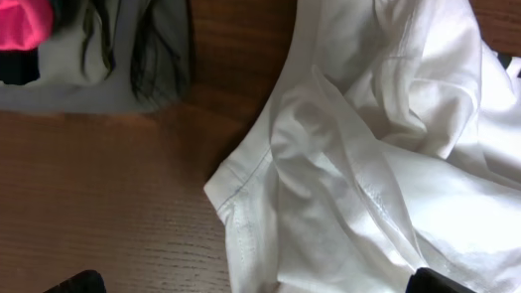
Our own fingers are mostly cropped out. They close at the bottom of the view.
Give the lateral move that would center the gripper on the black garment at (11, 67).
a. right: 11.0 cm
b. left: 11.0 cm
b
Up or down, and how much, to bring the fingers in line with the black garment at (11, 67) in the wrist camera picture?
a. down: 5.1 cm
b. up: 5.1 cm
b
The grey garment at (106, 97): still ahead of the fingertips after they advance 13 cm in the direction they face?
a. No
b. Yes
a
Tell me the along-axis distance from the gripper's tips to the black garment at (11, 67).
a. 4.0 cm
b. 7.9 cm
b
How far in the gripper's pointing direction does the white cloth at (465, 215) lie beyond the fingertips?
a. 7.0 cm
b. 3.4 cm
a
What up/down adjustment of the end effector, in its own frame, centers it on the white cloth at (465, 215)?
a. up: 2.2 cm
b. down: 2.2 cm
b
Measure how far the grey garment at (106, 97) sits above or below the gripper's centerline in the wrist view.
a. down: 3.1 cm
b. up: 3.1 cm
b
